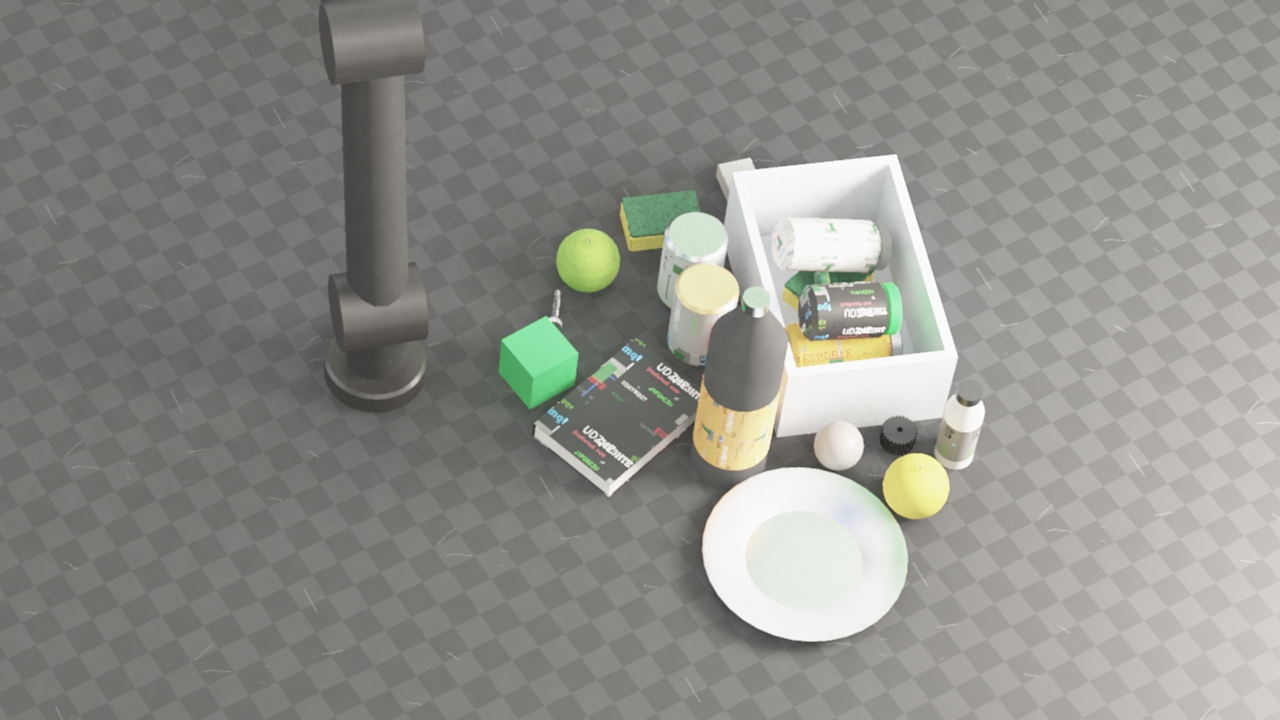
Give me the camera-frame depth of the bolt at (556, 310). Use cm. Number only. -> 467
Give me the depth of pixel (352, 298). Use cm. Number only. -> 446
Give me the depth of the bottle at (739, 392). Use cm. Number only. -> 440
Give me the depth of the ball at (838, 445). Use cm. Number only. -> 455
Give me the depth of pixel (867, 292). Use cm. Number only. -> 456
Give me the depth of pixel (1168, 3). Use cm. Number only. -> 506
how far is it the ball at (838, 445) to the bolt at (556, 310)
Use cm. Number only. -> 38
